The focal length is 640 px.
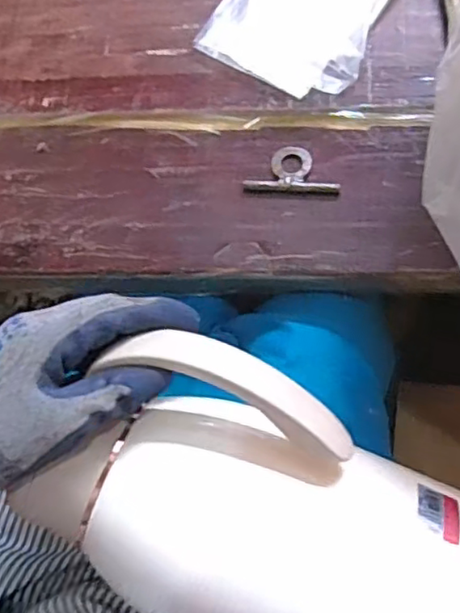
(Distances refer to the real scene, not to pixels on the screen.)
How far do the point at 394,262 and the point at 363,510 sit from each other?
0.18 meters

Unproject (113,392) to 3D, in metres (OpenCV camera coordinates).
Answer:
(-0.059, 0.043, 0.339)

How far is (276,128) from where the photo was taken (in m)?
0.49

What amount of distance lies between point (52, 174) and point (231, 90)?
155 millimetres

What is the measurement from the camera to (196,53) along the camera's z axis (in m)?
0.51

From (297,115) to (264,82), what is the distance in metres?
0.04

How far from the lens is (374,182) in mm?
467

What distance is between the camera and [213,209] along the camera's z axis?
47.7cm

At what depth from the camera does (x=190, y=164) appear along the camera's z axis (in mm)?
485

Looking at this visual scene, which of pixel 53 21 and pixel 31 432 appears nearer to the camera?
pixel 31 432

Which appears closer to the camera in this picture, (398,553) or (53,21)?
(398,553)

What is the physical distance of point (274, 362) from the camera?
0.50 m

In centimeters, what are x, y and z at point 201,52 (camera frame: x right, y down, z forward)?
(-2.3, -20.8, 50.6)

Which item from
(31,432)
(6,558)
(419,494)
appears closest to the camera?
(31,432)

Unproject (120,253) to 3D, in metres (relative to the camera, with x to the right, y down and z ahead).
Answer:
(-0.081, -0.041, 0.481)

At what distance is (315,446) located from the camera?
0.34 metres

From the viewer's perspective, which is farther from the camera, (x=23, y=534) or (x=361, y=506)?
(x=23, y=534)

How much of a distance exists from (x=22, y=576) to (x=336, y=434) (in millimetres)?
241

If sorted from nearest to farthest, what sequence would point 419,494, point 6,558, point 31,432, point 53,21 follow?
point 31,432 → point 419,494 → point 6,558 → point 53,21

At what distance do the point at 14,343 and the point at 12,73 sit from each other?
0.29m

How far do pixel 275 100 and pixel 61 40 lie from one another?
0.19m

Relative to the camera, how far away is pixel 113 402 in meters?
0.34

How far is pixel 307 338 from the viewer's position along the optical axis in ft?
1.65
